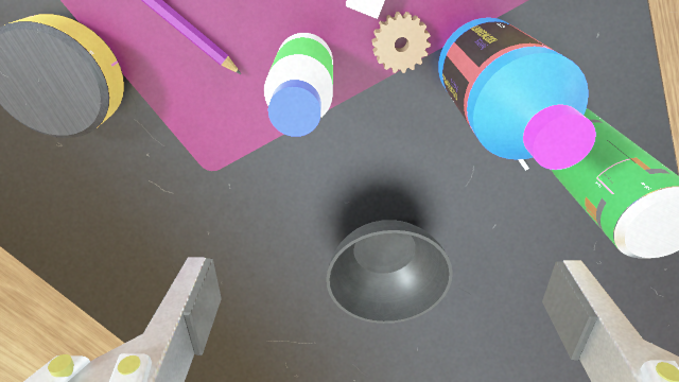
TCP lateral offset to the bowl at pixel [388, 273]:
3.3cm to the right.
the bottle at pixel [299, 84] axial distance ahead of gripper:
14.0cm.
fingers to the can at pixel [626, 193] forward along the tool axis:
12.4cm.
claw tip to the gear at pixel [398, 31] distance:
23.1cm.
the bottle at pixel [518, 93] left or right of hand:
Right.
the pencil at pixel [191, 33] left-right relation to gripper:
Left.
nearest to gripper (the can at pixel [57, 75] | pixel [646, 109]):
The can at pixel [57, 75].
